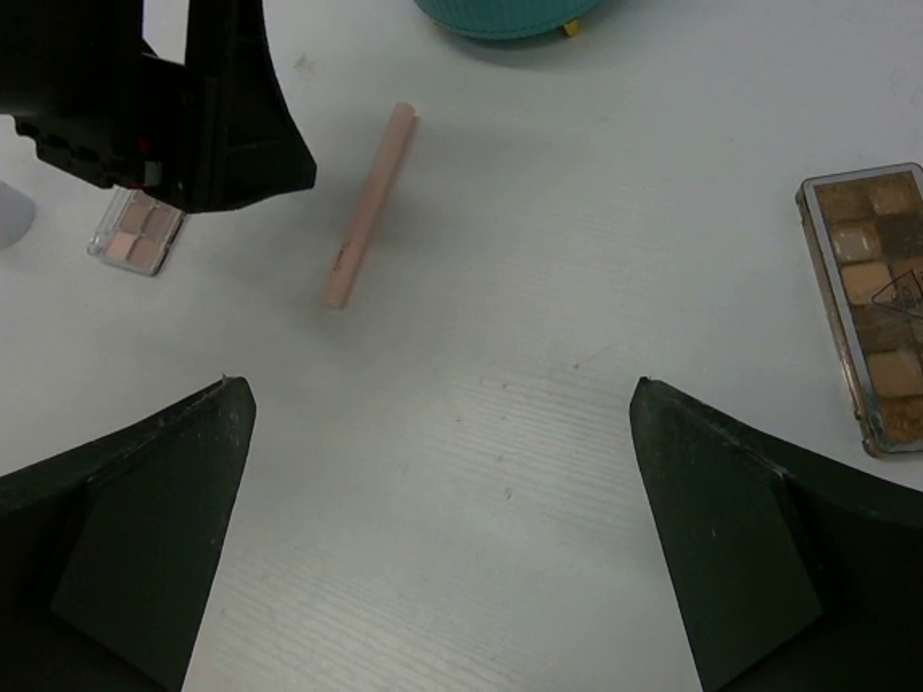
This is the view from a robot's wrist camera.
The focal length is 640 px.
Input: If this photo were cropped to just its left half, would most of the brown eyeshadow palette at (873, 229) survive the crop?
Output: No
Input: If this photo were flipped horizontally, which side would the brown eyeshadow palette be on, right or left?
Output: Left
